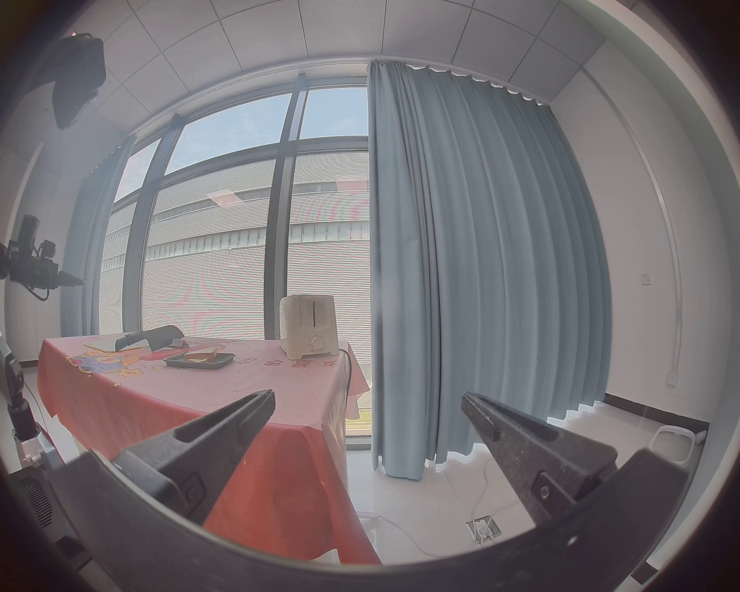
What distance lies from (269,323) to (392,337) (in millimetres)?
669

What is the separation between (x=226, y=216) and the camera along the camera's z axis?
1.115 metres

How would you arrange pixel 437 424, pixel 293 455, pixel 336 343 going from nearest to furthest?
pixel 293 455, pixel 336 343, pixel 437 424

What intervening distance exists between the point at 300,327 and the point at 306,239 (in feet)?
2.563

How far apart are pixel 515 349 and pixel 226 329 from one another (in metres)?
1.742

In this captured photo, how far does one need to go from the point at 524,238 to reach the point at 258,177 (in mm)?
1746

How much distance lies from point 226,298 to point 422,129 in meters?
1.600

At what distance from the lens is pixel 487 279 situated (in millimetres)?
984

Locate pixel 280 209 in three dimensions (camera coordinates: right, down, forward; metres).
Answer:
(-0.542, -0.520, 1.078)

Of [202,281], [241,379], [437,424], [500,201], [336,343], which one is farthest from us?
[202,281]

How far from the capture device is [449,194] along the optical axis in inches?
39.23

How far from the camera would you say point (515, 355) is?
97.7 cm

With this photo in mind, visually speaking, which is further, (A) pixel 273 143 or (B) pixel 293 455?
(A) pixel 273 143

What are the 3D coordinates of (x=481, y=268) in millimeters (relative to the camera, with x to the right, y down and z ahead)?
(587, -151, 983)

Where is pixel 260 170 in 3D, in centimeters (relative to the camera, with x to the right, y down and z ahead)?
(-75.9, -86.7, 113.3)

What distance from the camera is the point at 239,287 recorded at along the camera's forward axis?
1.098 m

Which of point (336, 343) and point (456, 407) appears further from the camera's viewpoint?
point (456, 407)

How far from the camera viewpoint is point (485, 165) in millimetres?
1006

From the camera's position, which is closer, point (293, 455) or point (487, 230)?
point (293, 455)

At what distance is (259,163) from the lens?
1135mm

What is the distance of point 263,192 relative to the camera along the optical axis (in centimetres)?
112.5

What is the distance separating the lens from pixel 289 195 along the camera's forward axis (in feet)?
3.705

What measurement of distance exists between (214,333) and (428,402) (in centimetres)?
132.9
